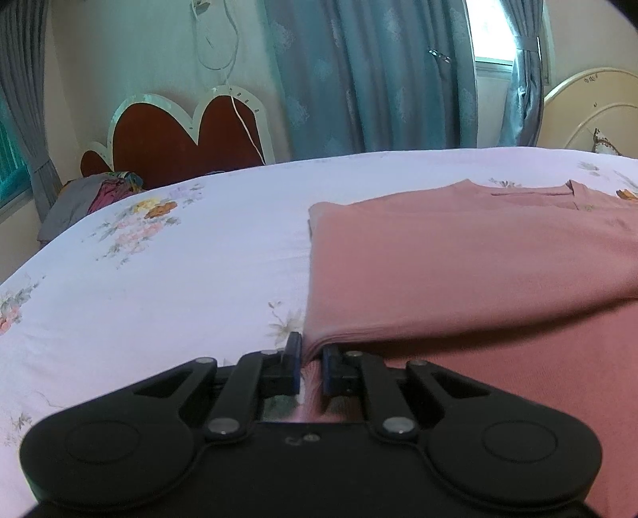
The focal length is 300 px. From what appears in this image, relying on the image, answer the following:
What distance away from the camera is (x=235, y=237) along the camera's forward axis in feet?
0.998

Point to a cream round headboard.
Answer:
(594, 112)

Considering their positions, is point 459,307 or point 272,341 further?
point 272,341

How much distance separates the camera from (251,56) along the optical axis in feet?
3.615

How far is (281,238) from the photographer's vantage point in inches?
11.14

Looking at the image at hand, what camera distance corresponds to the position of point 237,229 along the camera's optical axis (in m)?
0.318

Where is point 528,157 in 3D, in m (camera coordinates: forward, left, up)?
(0.377, -0.367, 0.191)

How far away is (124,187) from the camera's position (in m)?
1.273

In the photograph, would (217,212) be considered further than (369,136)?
No

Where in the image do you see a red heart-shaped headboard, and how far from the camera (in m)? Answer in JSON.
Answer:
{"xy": [180, 140], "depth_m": 1.317}

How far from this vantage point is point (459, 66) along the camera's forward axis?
2.875 feet

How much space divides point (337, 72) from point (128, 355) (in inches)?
48.77

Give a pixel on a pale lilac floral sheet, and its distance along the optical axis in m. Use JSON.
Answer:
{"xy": [160, 271], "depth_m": 0.272}

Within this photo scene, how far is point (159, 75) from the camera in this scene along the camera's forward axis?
1170 mm

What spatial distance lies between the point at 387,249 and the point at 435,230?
4.9cm

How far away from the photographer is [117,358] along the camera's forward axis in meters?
0.177

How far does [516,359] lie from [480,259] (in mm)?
80

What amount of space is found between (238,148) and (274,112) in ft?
0.802

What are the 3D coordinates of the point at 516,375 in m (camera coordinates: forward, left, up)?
(0.120, -0.106, -0.055)

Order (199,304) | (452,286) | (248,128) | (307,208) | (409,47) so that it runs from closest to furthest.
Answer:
1. (452,286)
2. (199,304)
3. (307,208)
4. (409,47)
5. (248,128)
